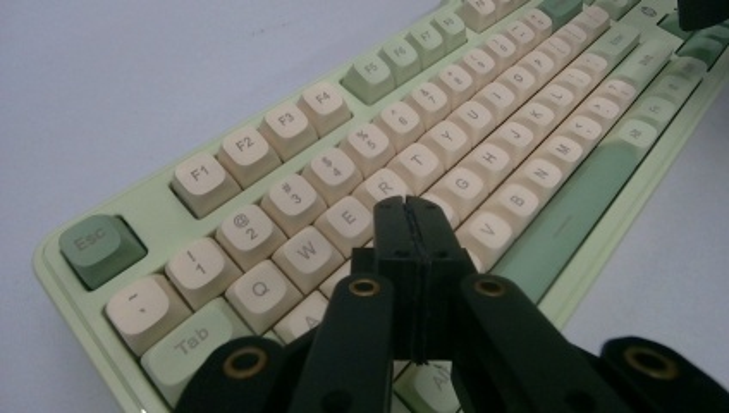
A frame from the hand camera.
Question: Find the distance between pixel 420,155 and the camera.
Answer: That's 0.147 meters.

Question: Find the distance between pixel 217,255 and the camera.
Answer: That's 0.116 meters.

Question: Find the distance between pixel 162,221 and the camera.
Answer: That's 0.127 meters.

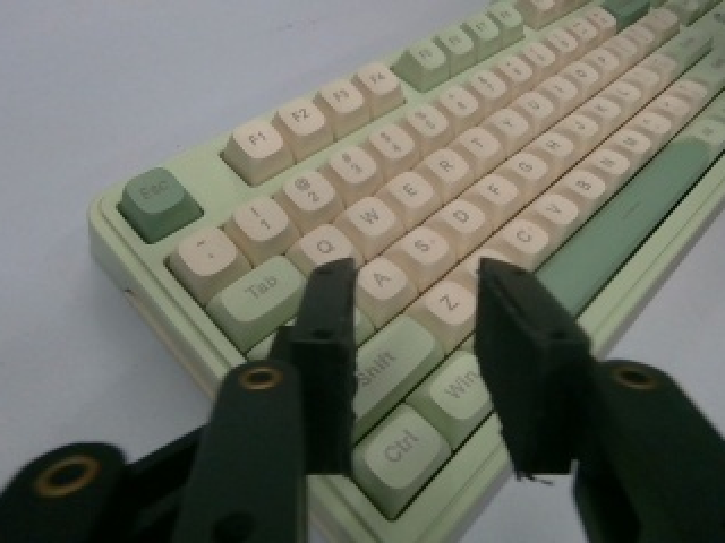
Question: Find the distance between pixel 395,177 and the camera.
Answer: That's 0.166 meters.

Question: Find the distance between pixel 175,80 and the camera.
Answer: That's 0.239 meters.

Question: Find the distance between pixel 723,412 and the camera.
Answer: That's 0.159 meters.

